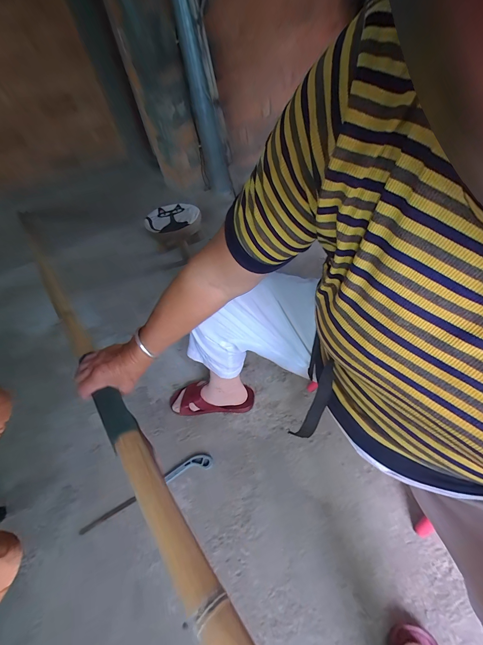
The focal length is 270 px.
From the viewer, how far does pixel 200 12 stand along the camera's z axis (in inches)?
36.07

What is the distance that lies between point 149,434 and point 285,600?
47.8cm

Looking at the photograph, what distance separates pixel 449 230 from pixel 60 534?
909 millimetres

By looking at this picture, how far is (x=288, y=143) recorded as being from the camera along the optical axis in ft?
0.71

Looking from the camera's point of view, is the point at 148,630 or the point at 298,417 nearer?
the point at 148,630

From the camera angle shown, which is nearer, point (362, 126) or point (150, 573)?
point (362, 126)

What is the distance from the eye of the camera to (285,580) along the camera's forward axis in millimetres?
548

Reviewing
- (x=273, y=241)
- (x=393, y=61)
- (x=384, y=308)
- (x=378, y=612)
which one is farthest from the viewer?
(x=378, y=612)

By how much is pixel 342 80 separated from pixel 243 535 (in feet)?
2.50

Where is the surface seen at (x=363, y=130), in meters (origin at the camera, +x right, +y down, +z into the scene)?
(0.080, -0.126, 0.177)

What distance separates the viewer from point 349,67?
172 mm

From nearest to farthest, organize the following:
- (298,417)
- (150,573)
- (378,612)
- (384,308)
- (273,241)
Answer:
(384,308) → (273,241) → (378,612) → (150,573) → (298,417)

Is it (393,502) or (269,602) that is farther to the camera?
(393,502)

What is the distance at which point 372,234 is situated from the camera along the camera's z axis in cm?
20.5

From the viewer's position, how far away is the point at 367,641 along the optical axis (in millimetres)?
480

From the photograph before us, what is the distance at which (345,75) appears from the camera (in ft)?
0.57

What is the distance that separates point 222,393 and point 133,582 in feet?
1.39

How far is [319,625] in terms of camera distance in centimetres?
50.3

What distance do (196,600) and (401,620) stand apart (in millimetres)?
508

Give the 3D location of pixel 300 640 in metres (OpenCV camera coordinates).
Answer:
(0.107, 0.577, 0.492)

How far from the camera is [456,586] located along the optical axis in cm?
51.0

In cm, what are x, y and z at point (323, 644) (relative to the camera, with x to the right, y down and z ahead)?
(14.7, 57.9, 48.7)

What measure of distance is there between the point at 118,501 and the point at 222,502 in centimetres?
25.9
